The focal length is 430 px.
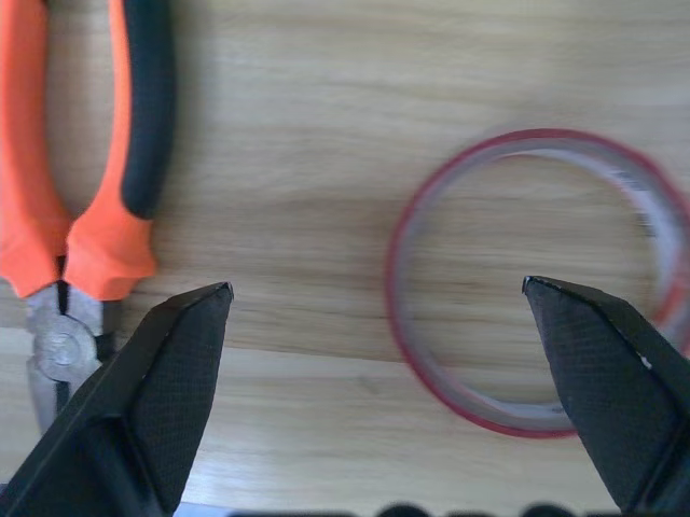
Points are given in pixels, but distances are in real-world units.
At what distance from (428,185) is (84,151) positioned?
4.15 inches

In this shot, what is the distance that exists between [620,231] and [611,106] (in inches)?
1.50

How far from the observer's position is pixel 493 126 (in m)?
0.128

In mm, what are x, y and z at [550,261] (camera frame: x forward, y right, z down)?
(131, 66, 0)

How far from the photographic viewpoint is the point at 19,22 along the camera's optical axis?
115 mm

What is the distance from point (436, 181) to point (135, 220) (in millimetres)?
89

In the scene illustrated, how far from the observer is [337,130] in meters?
0.128

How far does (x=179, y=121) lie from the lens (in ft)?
0.415

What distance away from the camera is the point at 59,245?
0.394 feet

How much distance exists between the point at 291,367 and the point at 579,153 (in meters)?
0.112

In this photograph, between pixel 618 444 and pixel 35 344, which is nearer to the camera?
pixel 618 444

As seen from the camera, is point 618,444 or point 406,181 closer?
point 618,444

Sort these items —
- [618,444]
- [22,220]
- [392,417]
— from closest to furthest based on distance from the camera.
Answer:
1. [618,444]
2. [22,220]
3. [392,417]

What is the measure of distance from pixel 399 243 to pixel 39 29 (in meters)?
0.121

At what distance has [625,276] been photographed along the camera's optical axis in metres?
0.130

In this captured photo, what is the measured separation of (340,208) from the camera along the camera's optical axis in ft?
0.429

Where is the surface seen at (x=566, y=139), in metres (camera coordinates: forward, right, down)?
(0.127, 0.069, -0.037)

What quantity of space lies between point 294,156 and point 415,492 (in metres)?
0.116

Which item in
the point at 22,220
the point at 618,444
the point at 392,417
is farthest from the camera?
the point at 392,417

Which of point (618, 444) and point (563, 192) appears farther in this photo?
point (563, 192)

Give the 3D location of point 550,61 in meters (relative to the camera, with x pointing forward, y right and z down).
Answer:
(0.126, 0.064, -0.060)

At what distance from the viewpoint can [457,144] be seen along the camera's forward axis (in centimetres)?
12.8

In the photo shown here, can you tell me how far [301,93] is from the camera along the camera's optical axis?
127mm
